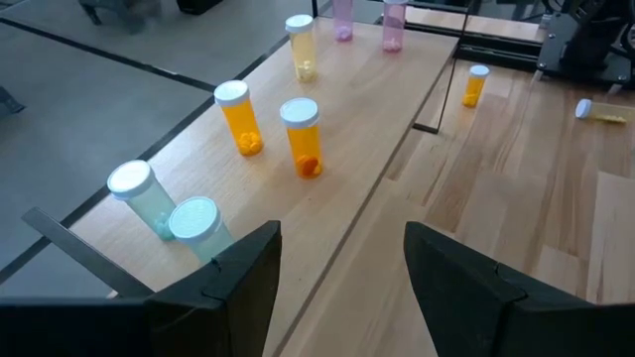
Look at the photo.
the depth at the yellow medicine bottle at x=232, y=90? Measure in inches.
Somewhere near 9.6 inches.
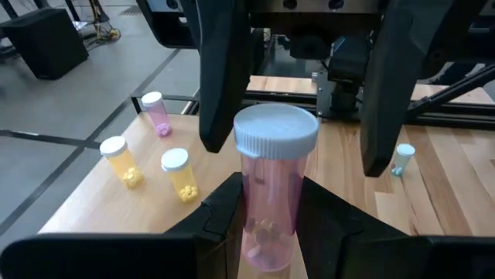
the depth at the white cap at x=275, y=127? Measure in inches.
Somewhere near 3.0 inches.
